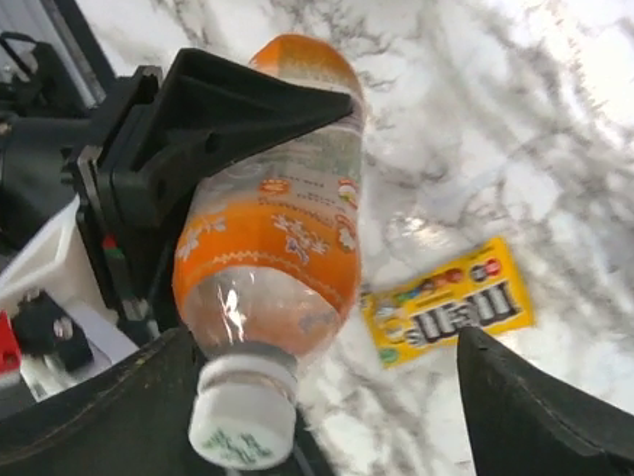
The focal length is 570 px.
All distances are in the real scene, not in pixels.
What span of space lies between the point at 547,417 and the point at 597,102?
32.9 cm

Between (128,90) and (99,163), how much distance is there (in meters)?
0.057

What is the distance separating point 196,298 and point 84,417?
0.323ft

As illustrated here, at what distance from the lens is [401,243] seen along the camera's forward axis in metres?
0.430

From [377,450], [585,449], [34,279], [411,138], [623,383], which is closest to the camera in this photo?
[585,449]

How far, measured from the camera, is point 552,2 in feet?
1.194

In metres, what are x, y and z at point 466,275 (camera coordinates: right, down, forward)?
(0.104, 0.026, 0.392)

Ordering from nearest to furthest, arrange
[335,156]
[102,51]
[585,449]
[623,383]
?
[585,449] < [335,156] < [623,383] < [102,51]

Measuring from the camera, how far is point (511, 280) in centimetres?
38.0

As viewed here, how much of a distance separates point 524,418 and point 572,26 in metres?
0.342

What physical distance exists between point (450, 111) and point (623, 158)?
0.118 m

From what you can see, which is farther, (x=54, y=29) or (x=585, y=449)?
(x=54, y=29)

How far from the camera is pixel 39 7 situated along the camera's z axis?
0.594 metres

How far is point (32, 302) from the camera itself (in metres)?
0.173

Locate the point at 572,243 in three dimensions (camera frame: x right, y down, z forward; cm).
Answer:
(17.0, 0.3, 37.1)

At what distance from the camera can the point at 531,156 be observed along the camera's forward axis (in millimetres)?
378

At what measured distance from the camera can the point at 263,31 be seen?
0.470 meters

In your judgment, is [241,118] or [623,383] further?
[623,383]

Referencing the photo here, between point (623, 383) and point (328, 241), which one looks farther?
point (623, 383)

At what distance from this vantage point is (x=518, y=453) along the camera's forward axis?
9.3 centimetres

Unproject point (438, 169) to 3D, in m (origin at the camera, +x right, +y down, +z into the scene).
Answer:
(0.088, -0.050, 0.411)

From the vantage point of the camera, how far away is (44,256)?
0.628ft

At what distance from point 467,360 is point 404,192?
0.301 m
